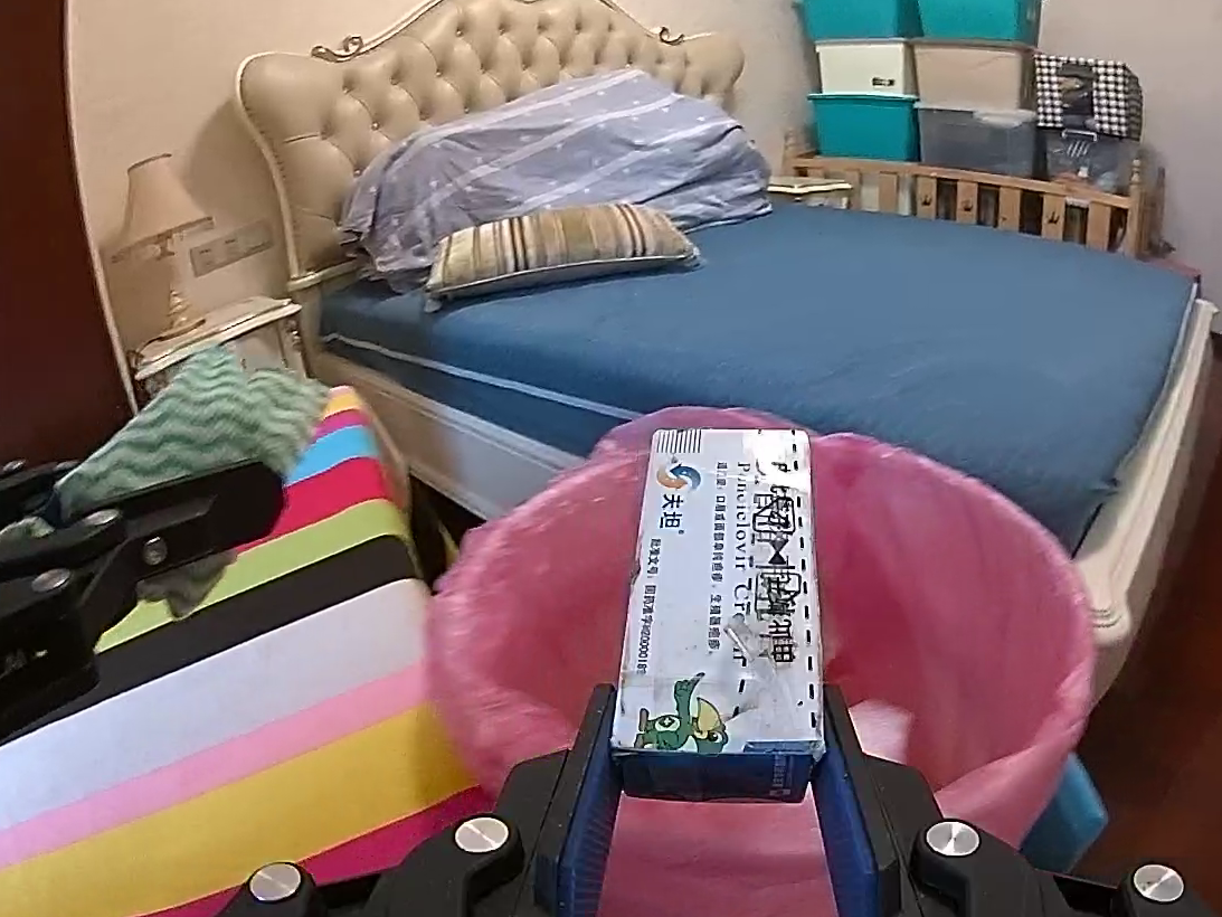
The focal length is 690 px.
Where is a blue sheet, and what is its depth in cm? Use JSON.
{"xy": [822, 325], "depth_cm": 97.2}
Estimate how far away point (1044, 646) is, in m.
0.233
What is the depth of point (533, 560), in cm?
27.6
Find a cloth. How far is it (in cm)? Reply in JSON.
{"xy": [207, 426], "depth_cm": 12.0}
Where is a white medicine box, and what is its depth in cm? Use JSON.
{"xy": [727, 583], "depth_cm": 11.7}
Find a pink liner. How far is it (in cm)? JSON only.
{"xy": [990, 650], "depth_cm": 28.7}
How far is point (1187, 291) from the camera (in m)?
1.408
